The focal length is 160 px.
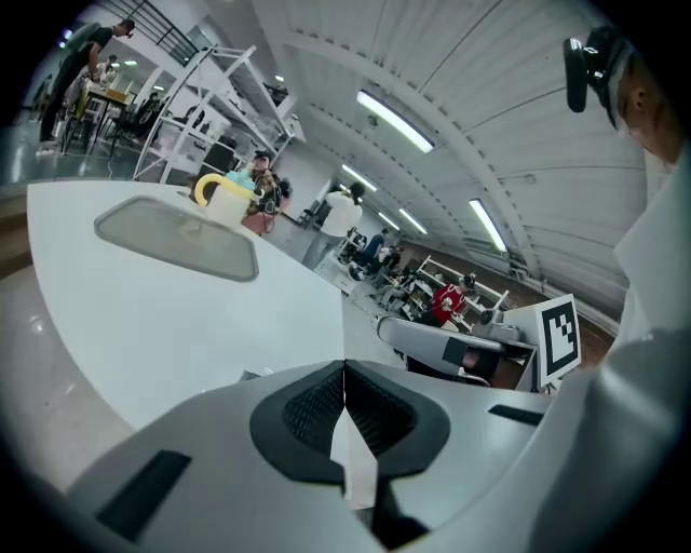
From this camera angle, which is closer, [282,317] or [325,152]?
[282,317]

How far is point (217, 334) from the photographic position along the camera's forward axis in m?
0.18

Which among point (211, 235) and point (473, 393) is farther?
point (211, 235)

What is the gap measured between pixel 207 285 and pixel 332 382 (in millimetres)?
269

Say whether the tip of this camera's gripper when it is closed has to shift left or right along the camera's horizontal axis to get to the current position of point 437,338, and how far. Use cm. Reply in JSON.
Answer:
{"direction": "right", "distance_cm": 7.1}

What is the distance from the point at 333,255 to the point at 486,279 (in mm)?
3641

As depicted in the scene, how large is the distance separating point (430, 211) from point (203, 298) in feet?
15.76

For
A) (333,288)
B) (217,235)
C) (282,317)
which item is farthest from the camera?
(333,288)

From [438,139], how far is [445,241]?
337.3 cm

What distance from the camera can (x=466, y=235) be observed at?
11.316 feet

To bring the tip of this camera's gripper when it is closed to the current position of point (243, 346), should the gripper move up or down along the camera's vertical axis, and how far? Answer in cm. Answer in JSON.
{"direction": "down", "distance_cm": 3.8}

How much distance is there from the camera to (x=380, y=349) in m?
2.02

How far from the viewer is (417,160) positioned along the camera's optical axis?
8.170 ft

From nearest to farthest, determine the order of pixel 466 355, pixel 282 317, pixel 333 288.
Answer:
pixel 466 355 → pixel 282 317 → pixel 333 288

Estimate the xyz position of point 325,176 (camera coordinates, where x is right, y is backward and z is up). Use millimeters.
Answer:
(-545, -4498, 3150)

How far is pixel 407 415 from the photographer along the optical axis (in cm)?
5.2

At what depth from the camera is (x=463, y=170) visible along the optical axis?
5.960 feet

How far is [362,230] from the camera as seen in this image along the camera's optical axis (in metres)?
4.89

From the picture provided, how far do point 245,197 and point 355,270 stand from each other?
2289mm

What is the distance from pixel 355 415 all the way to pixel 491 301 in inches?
163.04

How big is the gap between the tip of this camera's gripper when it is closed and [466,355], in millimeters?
97

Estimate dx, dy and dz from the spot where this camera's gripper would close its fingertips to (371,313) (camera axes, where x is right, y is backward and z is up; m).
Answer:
(0.527, -2.880, -0.594)

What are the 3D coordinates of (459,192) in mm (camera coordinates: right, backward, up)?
(2131, -2422, 1594)

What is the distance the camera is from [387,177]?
12.540 feet

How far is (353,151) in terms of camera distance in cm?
358.2

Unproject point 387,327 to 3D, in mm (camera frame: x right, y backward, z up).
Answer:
(41, -148, -46)

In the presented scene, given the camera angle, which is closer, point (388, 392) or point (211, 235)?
point (388, 392)
